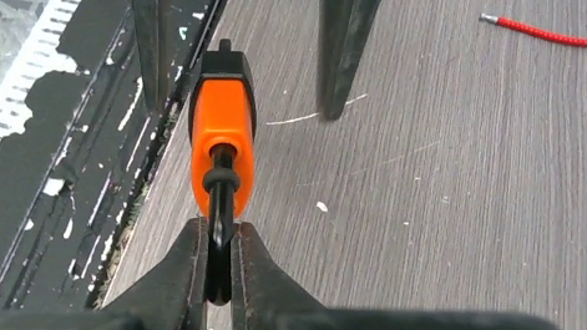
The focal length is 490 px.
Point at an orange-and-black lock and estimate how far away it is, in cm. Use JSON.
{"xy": [222, 99], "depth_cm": 15.4}
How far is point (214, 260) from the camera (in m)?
0.124
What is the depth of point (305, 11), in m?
0.398
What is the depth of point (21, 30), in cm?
38.8
